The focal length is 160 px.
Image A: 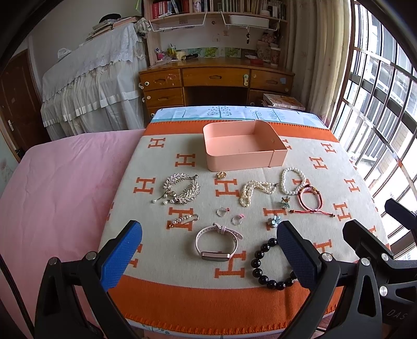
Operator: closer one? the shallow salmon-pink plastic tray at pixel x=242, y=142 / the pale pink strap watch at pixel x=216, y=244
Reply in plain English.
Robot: For the shallow salmon-pink plastic tray at pixel x=242, y=142 versus the pale pink strap watch at pixel x=216, y=244, closer to the camera is the pale pink strap watch.
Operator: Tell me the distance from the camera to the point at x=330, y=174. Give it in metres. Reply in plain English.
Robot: The point at x=330, y=174 appears at a camera distance of 0.322 m.
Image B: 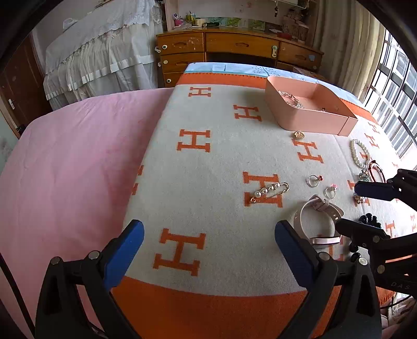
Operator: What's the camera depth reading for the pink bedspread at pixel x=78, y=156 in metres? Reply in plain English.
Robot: In camera coordinates, the pink bedspread at pixel x=78, y=156 has a depth of 0.392 m.
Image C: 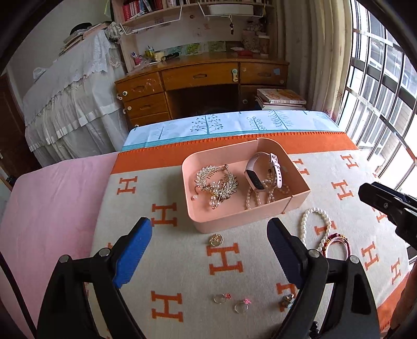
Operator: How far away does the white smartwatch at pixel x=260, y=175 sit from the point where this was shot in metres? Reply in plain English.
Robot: Along the camera's viewing axis, the white smartwatch at pixel x=260, y=175 is 0.281 m out.
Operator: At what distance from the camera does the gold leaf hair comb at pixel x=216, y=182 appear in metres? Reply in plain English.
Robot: From where the picture was taken, the gold leaf hair comb at pixel x=216, y=182 is about 0.279 m away.
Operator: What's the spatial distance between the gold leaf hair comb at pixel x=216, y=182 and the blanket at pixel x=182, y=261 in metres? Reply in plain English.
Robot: distance from the gold leaf hair comb at pixel x=216, y=182 to the blanket at pixel x=182, y=261 is roughly 0.142 m
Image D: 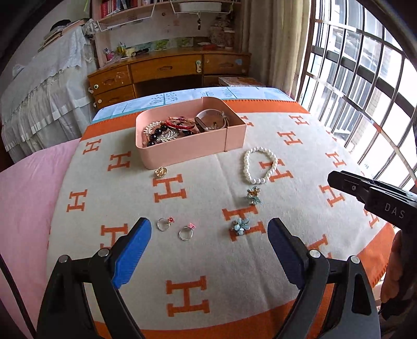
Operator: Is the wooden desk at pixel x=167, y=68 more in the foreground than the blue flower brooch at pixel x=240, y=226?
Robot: No
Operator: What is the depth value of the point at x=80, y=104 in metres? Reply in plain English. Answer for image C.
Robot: Along the camera's viewing axis, the point at x=80, y=104 is 0.811 m out.
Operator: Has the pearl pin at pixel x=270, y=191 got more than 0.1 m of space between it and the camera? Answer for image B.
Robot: Yes
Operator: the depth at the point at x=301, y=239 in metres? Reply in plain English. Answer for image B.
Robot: The point at x=301, y=239 appears at a camera distance of 0.078 m.
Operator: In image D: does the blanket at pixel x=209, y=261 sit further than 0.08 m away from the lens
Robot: Yes
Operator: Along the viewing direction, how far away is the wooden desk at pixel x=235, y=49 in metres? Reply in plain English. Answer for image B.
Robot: In camera coordinates, the wooden desk at pixel x=235, y=49 has a depth of 0.803 m.
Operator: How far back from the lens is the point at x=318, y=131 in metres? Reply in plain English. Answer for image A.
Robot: The point at x=318, y=131 is at a depth of 0.449 m.
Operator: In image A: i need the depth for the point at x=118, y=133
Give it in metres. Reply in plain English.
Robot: The camera depth at the point at x=118, y=133 is 0.699 m.
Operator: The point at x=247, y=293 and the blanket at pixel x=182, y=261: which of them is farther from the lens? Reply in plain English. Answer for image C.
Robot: Given the point at x=247, y=293 and the blanket at pixel x=182, y=261, the farther one from the lens is the blanket at pixel x=182, y=261.
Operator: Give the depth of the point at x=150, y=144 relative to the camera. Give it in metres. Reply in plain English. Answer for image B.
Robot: The picture puts the point at x=150, y=144 at a depth of 0.224 m.
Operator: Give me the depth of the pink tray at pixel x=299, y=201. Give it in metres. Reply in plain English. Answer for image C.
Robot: The pink tray at pixel x=299, y=201 appears at a camera distance of 0.209 m.
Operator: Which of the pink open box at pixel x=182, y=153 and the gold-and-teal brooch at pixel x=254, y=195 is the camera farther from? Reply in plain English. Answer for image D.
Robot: Of the two, the pink open box at pixel x=182, y=153 and the gold-and-teal brooch at pixel x=254, y=195, the farther is the pink open box.
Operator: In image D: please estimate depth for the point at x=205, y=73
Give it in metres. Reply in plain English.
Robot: The point at x=205, y=73 lies at roughly 0.927 m from the camera.
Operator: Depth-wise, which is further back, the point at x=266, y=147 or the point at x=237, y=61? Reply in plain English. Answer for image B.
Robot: As for the point at x=266, y=147 and the point at x=237, y=61, the farther away is the point at x=237, y=61.
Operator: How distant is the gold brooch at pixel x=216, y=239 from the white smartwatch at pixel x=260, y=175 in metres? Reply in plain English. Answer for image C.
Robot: distance from the white smartwatch at pixel x=260, y=175 to the gold brooch at pixel x=216, y=239 is roughly 0.142 m
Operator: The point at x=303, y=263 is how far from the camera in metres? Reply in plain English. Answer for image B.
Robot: The camera is separated from the point at x=303, y=263 by 0.065 m.
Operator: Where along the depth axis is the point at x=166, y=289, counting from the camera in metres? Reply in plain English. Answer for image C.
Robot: The z-distance from the camera to the point at x=166, y=289 is 0.176 m.
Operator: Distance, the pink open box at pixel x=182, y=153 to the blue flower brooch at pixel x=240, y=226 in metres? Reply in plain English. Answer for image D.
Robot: The distance separating the pink open box at pixel x=182, y=153 and the blue flower brooch at pixel x=240, y=226 is roughly 0.137 m.
